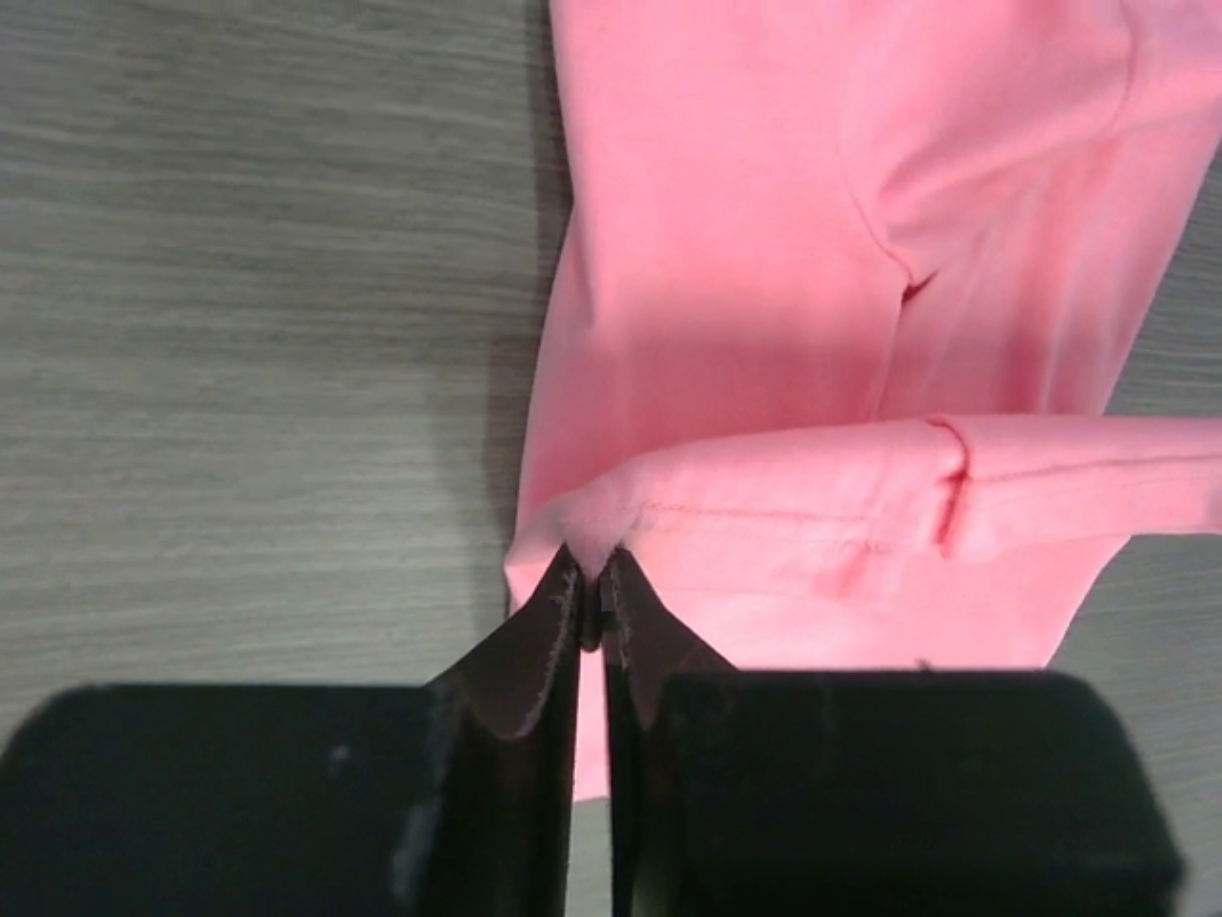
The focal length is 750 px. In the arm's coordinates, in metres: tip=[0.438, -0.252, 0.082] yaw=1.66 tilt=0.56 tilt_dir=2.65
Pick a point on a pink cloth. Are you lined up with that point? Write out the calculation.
Pink cloth: at (875, 230)
Going straight down, the gripper lands at: (533, 457)
Gap right in the image: about 0.091 m
Gap up in the image: about 0.054 m
Image right, in the arm's axes = (cos(yaw), sin(yaw)) = (cos(1.66), sin(1.66)) = (-0.089, 0.996)
Image up, in the arm's axes = (-sin(yaw), cos(yaw)) = (-0.996, -0.089)
Move = gap right * image right + gap up * image up = 0.091 * (-0.089, 0.996) + 0.054 * (-0.996, -0.089) = (-0.062, 0.086) m
New position = tip + move = (0.438, -0.252) + (-0.062, 0.086) = (0.376, -0.166) m
Length of the move = sqrt((-0.062)^2 + 0.086^2) = 0.106 m
Lined up (within 0.02 m)? 0.106 >= 0.02, so no
